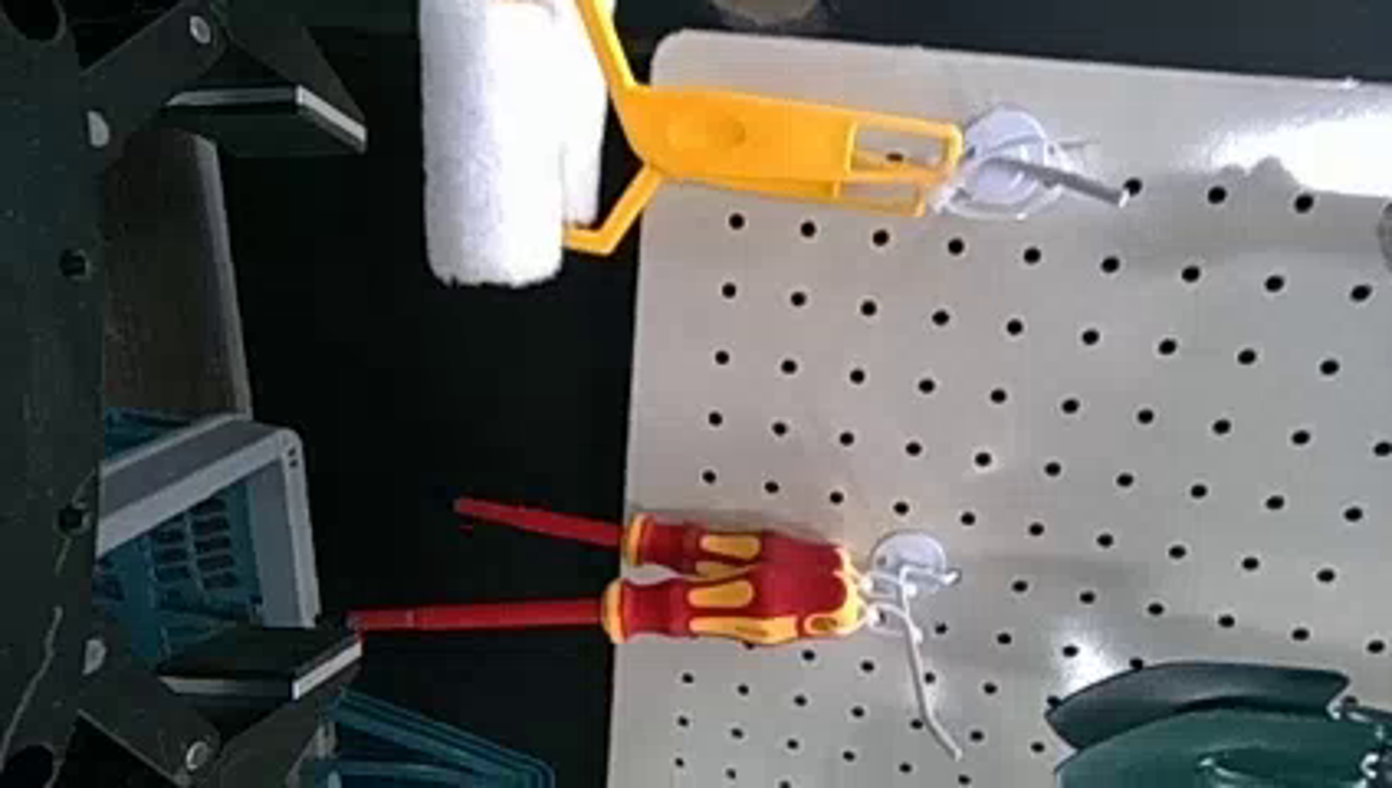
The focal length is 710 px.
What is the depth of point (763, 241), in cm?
29.2
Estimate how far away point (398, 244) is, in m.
0.356
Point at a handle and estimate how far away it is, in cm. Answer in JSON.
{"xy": [766, 605], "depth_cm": 27.0}
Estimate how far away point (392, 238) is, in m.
0.356
